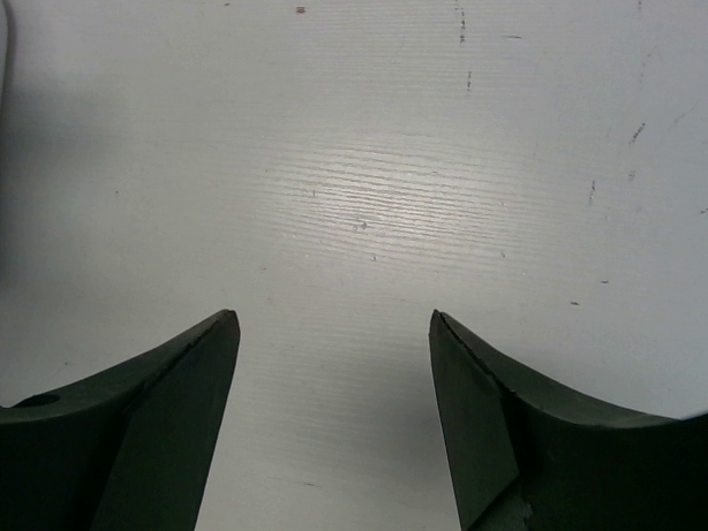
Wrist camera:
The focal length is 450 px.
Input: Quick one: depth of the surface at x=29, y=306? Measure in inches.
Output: Approximately 13.5 in.
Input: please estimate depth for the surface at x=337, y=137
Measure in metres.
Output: Approximately 0.305 m.
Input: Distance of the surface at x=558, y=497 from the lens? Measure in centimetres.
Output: Approximately 6.1 cm.
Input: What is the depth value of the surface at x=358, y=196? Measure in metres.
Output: Approximately 0.301 m.
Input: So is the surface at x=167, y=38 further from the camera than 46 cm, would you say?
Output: No.
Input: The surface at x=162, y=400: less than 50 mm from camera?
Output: No.
